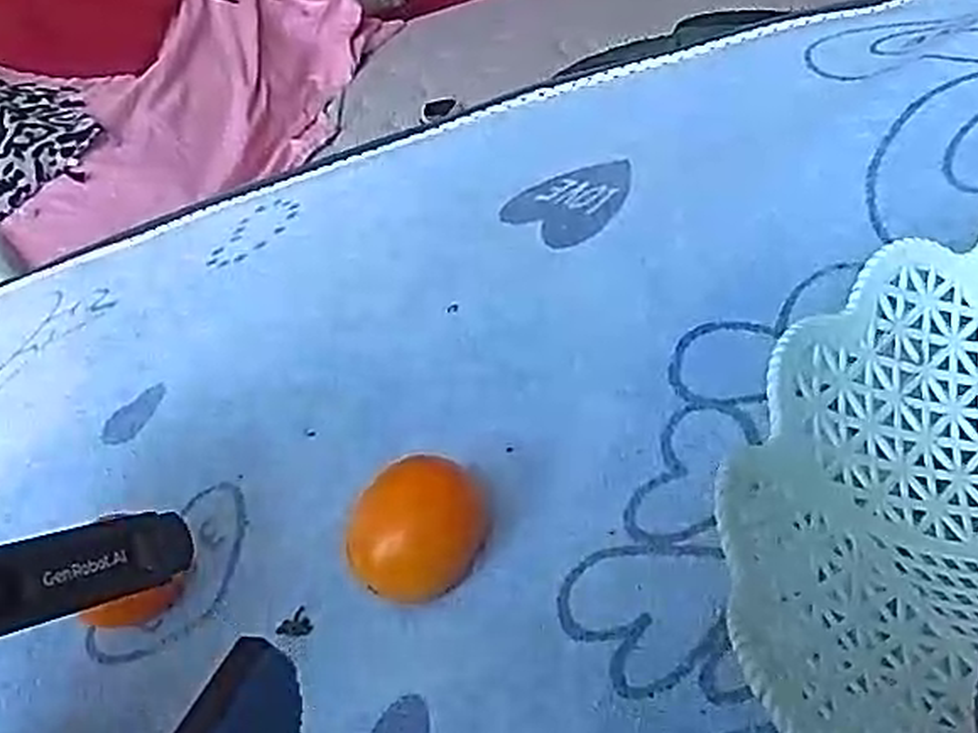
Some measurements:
Question: How wide is the oval orange fruit at [419, 527], so I know how far to open the claw? I need it in centimetres.
Answer: 3.6

Question: Between the white lattice basket and the oval orange fruit at [419, 527], which is at greater depth?
Answer: oval orange fruit

